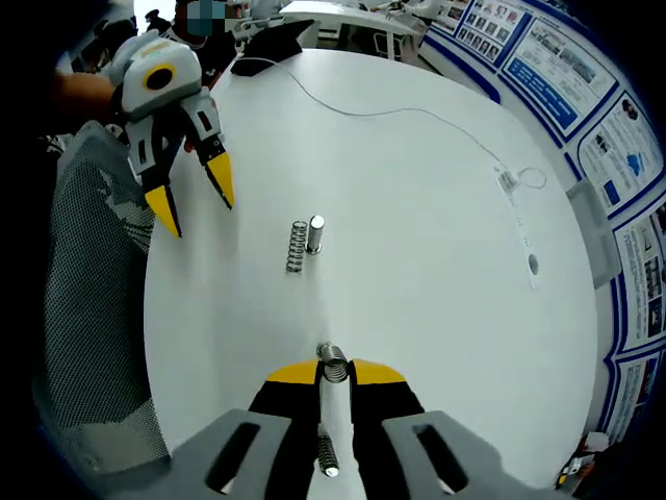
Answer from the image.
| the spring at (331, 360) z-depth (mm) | 116 |
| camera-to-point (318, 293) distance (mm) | 211 |
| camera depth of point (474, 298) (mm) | 239 |
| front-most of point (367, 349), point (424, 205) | point (367, 349) |
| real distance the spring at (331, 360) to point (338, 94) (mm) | 425 |
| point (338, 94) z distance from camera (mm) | 332 |
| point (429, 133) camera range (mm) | 333 |
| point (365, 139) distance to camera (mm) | 294 |
